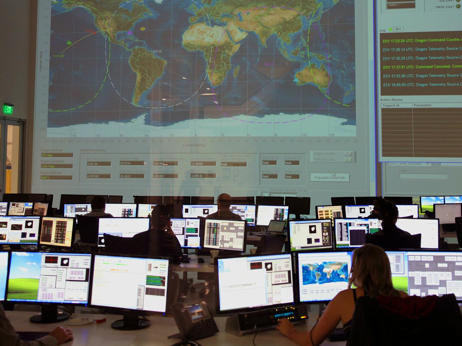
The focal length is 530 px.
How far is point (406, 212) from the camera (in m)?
6.539
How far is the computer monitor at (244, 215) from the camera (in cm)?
700.0
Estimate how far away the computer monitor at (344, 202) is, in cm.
729.3
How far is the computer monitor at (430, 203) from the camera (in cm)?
757.8
